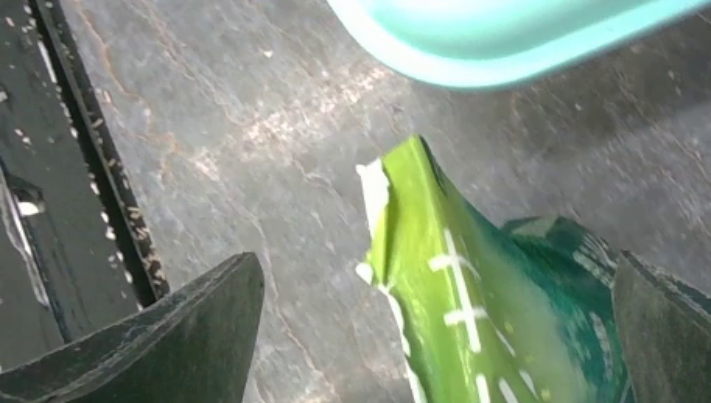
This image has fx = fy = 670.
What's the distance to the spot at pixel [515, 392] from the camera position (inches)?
8.3 inches, roughly.

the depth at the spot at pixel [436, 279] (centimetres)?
Maybe 21.9 centimetres.

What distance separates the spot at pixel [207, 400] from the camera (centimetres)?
It's about 11.9 centimetres away.

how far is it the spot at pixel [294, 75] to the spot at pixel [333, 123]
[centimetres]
They're about 4.1 centimetres apart.

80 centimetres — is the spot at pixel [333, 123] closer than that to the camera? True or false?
True

